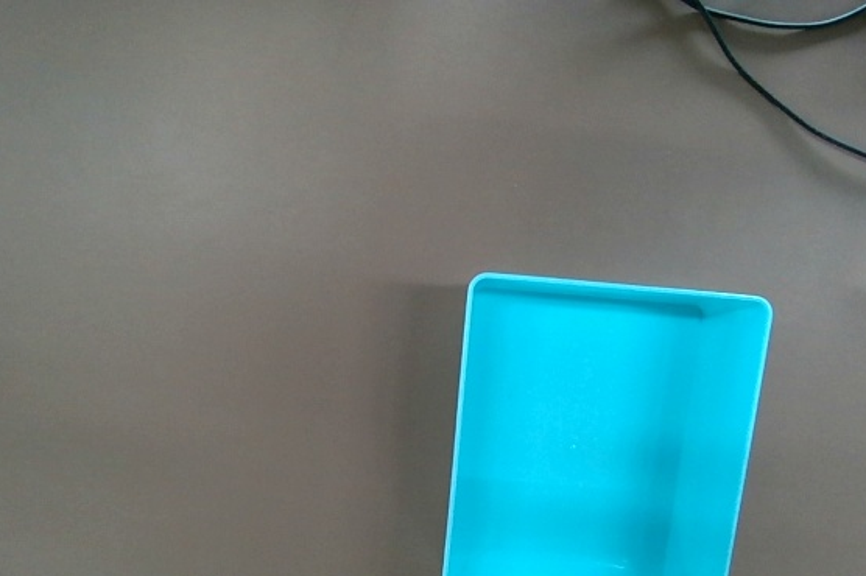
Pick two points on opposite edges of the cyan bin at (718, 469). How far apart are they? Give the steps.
Actual span ≈ 25.8 cm
Edge pixels: (453, 460), (743, 485)
Span in pixels = √((743 - 453)² + (485 - 460)²) = 291 px
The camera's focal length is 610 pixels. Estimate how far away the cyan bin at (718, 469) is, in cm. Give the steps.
Depth = focal length × actual span / span in pixels = 610 × 25.8 / 291 = 54.1 cm
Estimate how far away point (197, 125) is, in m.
0.540
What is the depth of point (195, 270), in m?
0.560
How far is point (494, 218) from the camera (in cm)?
55.7
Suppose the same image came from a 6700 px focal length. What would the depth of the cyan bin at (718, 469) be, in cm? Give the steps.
Depth = focal length × actual span / span in pixels = 6700 × 25.8 / 291 = 594.0 cm
